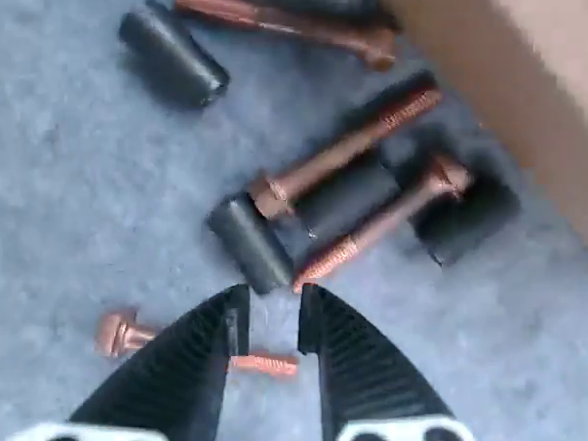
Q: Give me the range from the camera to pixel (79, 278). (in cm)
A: It's roughly 16.6 centimeters from the lens.
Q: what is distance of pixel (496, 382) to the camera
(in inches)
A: Roughly 6.9 inches from the viewpoint.
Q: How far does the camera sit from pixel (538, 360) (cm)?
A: 17.3 centimeters.
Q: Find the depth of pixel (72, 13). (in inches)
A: Depth: 5.8 inches.
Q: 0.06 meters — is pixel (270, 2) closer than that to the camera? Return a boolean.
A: false
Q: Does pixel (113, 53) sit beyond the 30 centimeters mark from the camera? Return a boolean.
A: false
